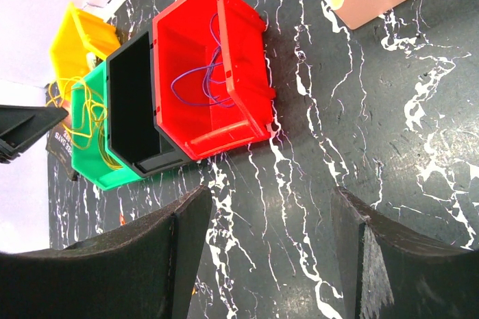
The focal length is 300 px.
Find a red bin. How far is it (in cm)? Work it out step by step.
Position in the image: (228, 110)
Endpoints: (155, 76), (266, 72)
Size in pixels = √((266 - 155)² + (76 - 72)²) = 111 px
Actual size ≈ 13.2 cm
Distance = focal length · actual size / size in pixels = 300 · 13.2 / 111 = 35.7 cm
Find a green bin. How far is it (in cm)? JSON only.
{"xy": [88, 164], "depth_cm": 48.7}
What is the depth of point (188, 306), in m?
0.113
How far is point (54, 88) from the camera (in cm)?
78.1
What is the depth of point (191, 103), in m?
0.381
